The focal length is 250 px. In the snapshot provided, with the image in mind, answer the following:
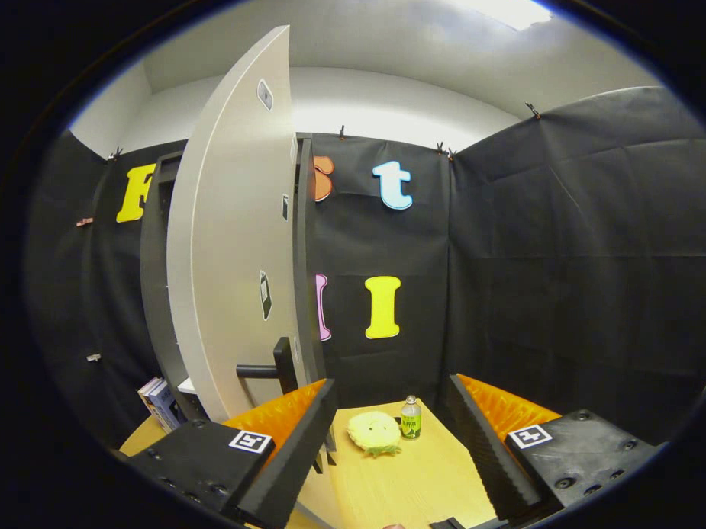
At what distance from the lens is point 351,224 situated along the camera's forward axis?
3.477 ft

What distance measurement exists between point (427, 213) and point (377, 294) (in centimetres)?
50.6

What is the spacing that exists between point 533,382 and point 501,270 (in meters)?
0.518

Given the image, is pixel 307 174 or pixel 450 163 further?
pixel 450 163

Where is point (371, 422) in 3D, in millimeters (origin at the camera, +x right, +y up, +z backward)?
(37, -582, -652)

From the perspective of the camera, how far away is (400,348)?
1111 mm

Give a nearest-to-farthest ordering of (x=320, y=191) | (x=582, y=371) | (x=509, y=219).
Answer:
(x=582, y=371)
(x=509, y=219)
(x=320, y=191)

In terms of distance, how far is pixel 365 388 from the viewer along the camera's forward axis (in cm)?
107.0

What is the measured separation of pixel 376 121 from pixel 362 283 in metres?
0.980

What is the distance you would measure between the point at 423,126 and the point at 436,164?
0.309 metres

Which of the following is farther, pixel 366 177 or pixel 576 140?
pixel 366 177

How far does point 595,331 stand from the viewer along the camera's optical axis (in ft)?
1.403

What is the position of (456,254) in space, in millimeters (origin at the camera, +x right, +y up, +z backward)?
(505, 62, -1152)

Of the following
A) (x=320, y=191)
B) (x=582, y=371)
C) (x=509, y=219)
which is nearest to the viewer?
(x=582, y=371)

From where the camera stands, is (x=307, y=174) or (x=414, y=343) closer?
(x=307, y=174)

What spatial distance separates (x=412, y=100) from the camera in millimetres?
1190

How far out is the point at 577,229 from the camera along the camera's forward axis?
1.700 feet

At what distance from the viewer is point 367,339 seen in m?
1.078

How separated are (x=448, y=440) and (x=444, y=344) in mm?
662

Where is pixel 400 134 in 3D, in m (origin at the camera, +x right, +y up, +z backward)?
(0.223, 0.805, -1.158)

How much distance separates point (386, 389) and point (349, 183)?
113.5 centimetres

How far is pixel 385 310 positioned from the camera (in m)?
1.096

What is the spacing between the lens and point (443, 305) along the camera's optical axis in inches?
45.78
